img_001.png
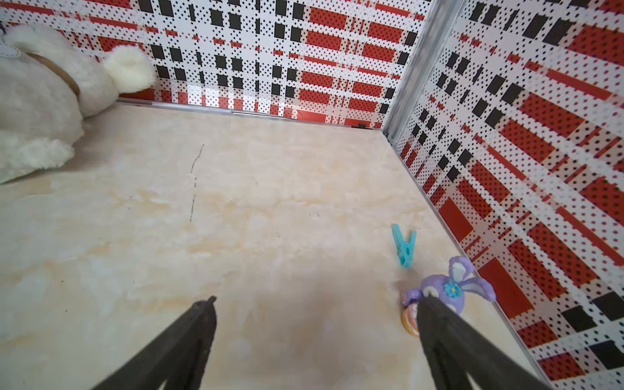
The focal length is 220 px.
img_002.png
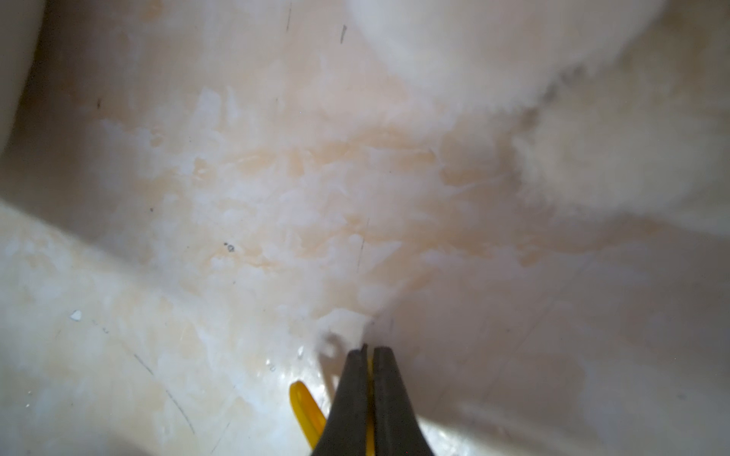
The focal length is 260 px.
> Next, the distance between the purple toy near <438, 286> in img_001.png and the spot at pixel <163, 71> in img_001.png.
22.0 in
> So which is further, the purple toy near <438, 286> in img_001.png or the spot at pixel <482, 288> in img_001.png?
The purple toy near <438, 286> in img_001.png
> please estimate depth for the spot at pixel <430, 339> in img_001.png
3.6 in
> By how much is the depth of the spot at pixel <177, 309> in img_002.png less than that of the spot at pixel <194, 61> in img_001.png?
12.2 in
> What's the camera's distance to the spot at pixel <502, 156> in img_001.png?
12.0 in
